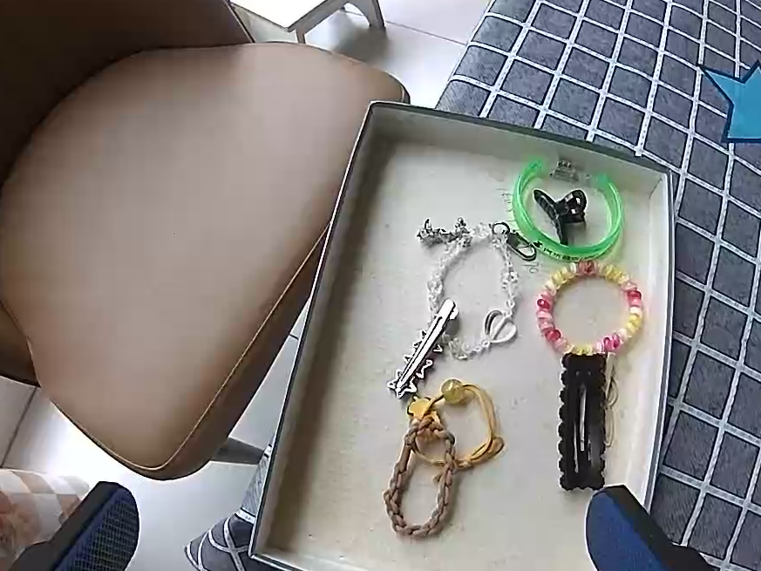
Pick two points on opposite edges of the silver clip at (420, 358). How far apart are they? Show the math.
Real size ≈ 6.3 cm
Edges: (396, 395), (456, 305)
Size in the image = √((456 - 396)² + (395 - 305)²) = 108 px
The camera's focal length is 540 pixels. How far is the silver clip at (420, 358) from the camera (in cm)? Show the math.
Depth = focal length × real size / size in the image = 540 × 6.3 / 108 = 31.5 cm
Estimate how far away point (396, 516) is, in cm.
29.1
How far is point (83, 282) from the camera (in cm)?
49.7
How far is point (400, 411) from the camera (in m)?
0.31
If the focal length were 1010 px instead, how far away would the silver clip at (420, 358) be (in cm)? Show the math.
Depth = focal length × real size / size in the image = 1010 × 6.3 / 108 = 58.9 cm
